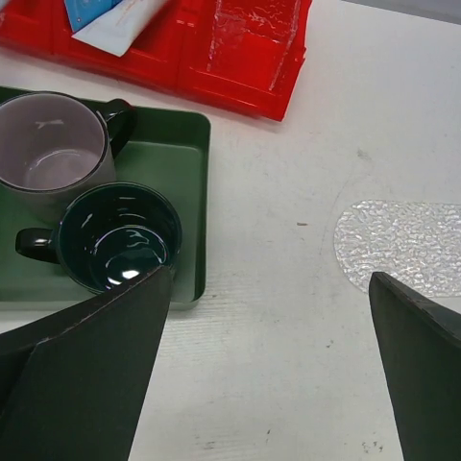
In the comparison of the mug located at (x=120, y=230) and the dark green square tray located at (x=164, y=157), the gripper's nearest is the mug.
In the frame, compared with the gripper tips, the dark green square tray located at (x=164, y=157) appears higher.
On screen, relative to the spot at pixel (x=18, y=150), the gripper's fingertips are lower.
